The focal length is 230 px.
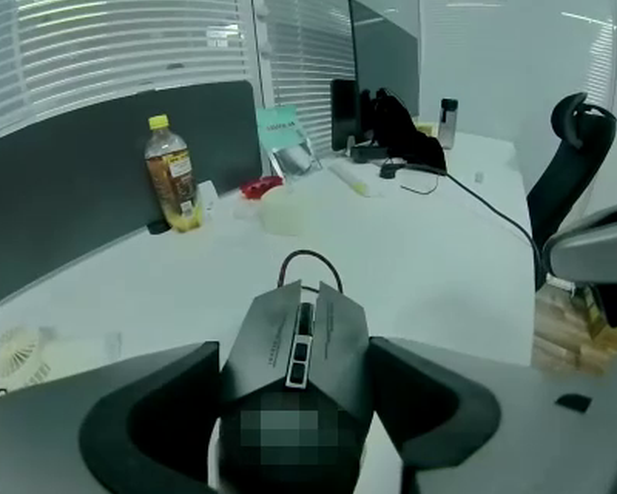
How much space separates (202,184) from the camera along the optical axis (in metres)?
0.45

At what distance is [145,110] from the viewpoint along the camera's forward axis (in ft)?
1.00

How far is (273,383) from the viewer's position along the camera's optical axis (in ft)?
0.30

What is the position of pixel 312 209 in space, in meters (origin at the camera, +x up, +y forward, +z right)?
(0.073, 0.444, 0.008)

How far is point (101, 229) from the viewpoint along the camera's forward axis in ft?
1.07

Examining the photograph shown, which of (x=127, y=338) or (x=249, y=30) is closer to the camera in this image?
(x=127, y=338)

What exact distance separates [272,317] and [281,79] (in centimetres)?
64.7

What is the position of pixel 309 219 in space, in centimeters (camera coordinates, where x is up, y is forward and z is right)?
(4.8, 41.0, 0.1)

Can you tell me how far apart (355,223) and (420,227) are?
0.11 meters

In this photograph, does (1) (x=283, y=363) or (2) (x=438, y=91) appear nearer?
(1) (x=283, y=363)

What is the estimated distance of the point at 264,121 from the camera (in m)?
0.51

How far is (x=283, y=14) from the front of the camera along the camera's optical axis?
450 millimetres

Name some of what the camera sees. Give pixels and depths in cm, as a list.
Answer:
- white desk (452, 280): 27.2 cm
- black computer mouse (301, 332): 11.1 cm

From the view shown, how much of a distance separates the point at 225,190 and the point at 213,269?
9.94 inches

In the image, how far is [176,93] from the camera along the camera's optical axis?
0.33m

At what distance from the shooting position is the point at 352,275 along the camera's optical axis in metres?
0.29

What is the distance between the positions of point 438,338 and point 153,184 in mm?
457

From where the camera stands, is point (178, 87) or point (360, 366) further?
point (178, 87)
